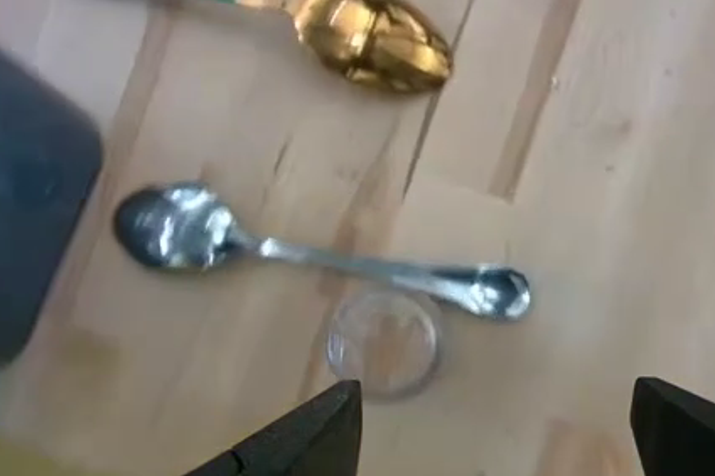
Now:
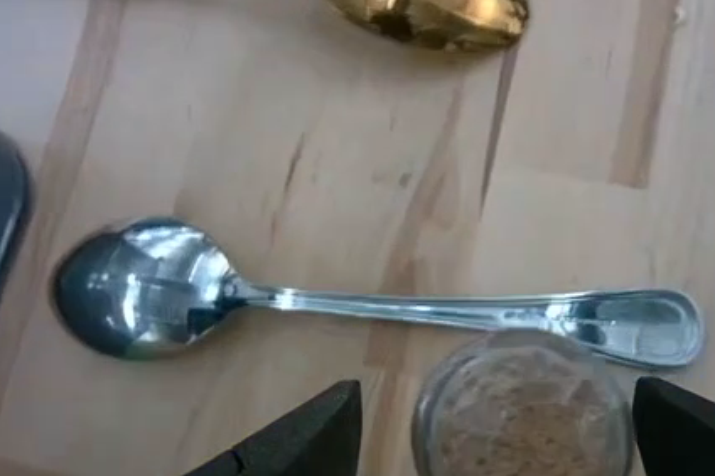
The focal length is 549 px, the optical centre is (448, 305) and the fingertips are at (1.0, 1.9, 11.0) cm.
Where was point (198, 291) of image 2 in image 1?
[211, 234]
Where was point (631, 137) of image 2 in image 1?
[508, 164]
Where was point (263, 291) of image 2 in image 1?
[254, 239]
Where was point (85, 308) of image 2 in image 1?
[135, 236]
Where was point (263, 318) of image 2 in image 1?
[253, 257]
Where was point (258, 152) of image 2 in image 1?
[258, 143]
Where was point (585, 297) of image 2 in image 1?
[459, 268]
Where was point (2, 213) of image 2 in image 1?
[84, 166]
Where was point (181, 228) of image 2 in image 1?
[201, 191]
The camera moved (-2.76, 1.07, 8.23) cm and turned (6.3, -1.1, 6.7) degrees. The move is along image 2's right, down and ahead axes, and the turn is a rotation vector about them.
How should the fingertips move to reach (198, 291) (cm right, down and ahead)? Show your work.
Same point in image 1: (211, 234)
Lens distortion: small
Without the rotation = (211, 234) rotated by (-6.3, 1.1, -6.7) degrees = (222, 322)
Shift in y = 322 - 291 = 31 px
Pixels from centre = 322 - 305 = 17 px
Depth = (focal length * move down - pixels from centre * move ahead) / shift = (549 * 1.07 - 17 * 8.23) / 31 = (587.43 - 139.91) / 31 = 447.52 / 31 = 14.4 cm
Right of the camera = (x - centre x) * depth / focal length = (198 - 448) * 14.4 / 549 = -6.6 cm
Down from the camera = (y - centre y) * depth / focal length = (291 - 305) * 14.4 / 549 = -0.4 cm
From the fingertips = (right, down, depth) - fingertips = (-6.6, -0.4, 14.4) - (1.0, 1.9, 11.0) = (-7.6, -2.3, 3.4) cm
Between the fingers? no
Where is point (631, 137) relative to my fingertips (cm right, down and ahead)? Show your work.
Same point in image 1: (508, 164)
Lens distortion: small
Without the rotation = (508, 164) rotated by (-6.3, 1.1, -6.7) degrees = (504, 220)
Shift in x = 504 - 631 = -127 px
Pixels from centre = 504 - 448 = 56 px
Depth = (focal length * move right - pixels from centre * move ahead) / shift = (549 * (-2.76) - 56 * 8.23) / (-127) = (-1515.24 - 460.88) / (-127) = -1976.12 / (-127) = 15.6 cm
Right of the camera = (x - centre x) * depth / focal length = (631 - 448) * 15.6 / 549 = 5.2 cm
Down from the camera = (y - centre y) * depth / focal length = (137 - 305) * 15.6 / 549 = -4.8 cm
From the fingertips = (right, down, depth) - fingertips = (5.2, -4.8, 15.6) - (1.0, 1.9, 11.0) = (4.2, -6.7, 4.6) cm
Between the fingers? no
